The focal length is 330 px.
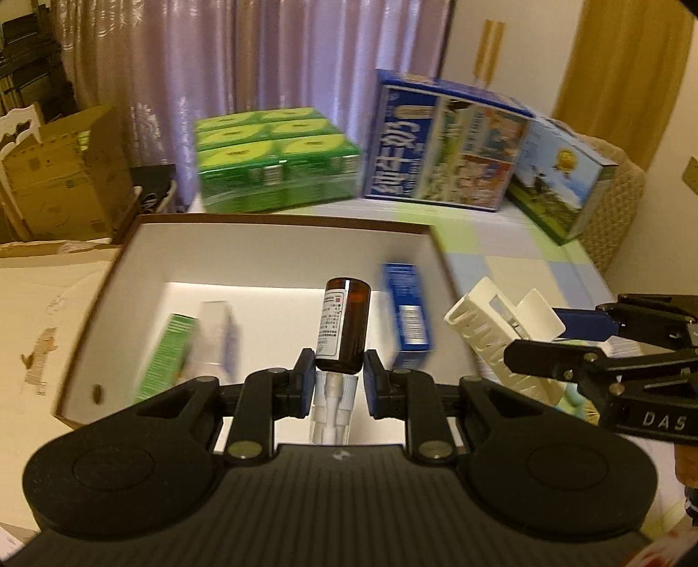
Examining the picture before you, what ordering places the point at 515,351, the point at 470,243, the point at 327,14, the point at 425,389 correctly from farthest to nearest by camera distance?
the point at 327,14 > the point at 470,243 > the point at 515,351 > the point at 425,389

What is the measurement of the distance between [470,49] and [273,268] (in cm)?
112.4

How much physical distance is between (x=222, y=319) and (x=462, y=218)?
46.9cm

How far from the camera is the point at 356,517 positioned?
4.2cm

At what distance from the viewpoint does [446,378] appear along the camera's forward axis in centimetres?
29.5

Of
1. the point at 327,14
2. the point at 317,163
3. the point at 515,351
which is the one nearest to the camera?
the point at 515,351

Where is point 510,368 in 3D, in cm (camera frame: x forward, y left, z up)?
(14.8, -8.8, -4.8)

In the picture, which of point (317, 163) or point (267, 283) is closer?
point (267, 283)

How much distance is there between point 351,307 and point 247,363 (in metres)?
0.239

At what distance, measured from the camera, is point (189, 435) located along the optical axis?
6.1 centimetres

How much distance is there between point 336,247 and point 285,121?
0.348 metres

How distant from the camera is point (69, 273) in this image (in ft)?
2.370

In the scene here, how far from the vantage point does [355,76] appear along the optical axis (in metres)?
1.231

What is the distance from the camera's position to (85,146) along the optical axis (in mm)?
671

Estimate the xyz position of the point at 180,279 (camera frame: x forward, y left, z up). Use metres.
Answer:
(0.400, 0.217, -0.004)

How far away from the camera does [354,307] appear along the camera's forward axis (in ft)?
0.499

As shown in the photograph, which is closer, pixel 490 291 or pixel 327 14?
pixel 490 291

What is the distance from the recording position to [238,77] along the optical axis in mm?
1152

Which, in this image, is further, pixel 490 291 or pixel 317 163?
pixel 317 163

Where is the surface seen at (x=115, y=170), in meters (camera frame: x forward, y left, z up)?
(0.900, 0.794, 0.371)

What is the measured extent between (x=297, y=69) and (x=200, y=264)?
48.49 inches

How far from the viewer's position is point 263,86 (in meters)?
1.231

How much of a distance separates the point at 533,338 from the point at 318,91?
1451 mm
